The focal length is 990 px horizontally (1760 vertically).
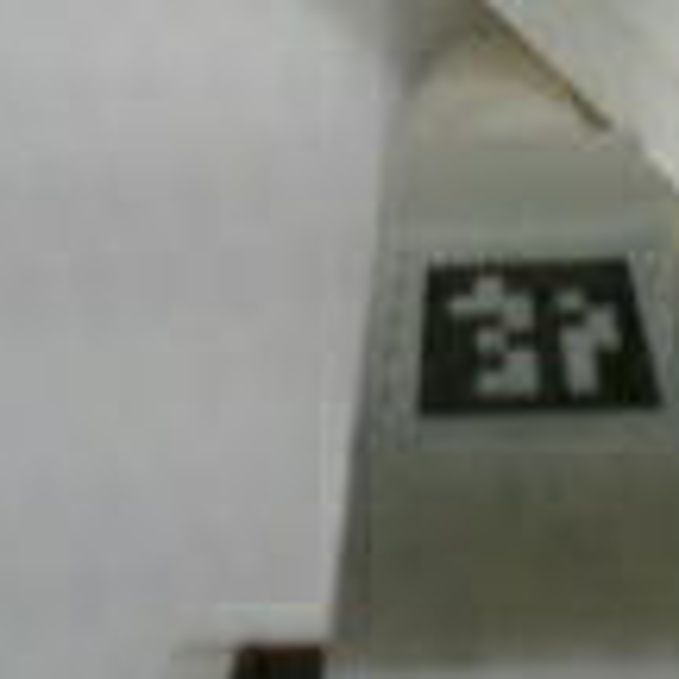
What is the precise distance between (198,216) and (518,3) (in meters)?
0.055

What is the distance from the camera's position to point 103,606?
164 mm

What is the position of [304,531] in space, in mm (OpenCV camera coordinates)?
(-5, 17, 160)

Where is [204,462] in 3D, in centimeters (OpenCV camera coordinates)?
(-2.0, 1.0, 15.8)

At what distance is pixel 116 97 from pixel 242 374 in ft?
0.096

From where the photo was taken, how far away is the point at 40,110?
5.85 inches

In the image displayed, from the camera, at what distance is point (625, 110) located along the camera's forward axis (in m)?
0.118

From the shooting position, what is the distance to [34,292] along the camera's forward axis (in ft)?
0.506

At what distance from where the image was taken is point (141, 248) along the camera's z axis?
0.152m

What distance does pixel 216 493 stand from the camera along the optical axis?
159 millimetres

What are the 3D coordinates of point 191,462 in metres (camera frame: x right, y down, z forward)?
(-0.022, 0.010, 0.158)

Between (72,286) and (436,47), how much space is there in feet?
0.188

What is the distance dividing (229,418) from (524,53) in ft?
0.182

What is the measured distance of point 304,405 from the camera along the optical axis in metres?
0.155

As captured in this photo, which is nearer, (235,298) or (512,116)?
(512,116)

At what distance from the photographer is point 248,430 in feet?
0.515

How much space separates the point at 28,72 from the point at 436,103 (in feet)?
0.191

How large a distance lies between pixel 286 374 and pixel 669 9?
2.64 inches

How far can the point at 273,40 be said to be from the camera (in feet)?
0.474

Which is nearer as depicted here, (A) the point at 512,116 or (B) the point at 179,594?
(A) the point at 512,116
